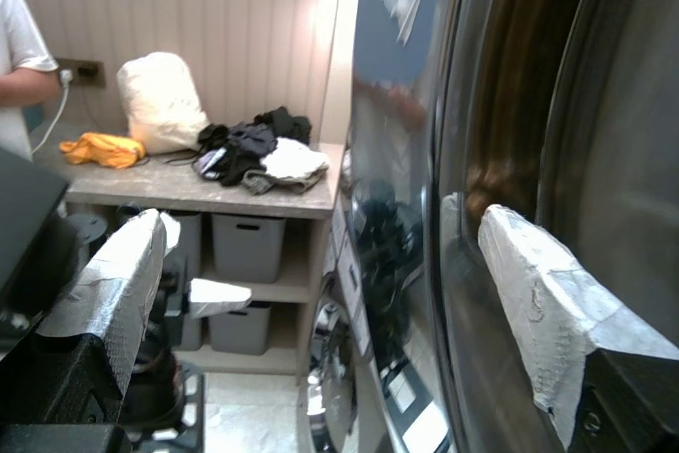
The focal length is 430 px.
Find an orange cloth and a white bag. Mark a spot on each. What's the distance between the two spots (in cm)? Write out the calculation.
Orange cloth: pixel (108, 149), depth ≈ 132.1 cm
White bag: pixel (160, 100), depth ≈ 135.2 cm
Offset in the image plane ≈ 22.4 cm
Depth offset = 135.2 - 132.1 = 3.1 cm
Distance = sqrt(offset in the image plane^2 + depth offset^2) = sqrt(22.4^2 + 3.1^2) = 22.6 cm
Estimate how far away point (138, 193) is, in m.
1.245
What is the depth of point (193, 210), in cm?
133.4
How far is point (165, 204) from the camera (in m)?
1.226
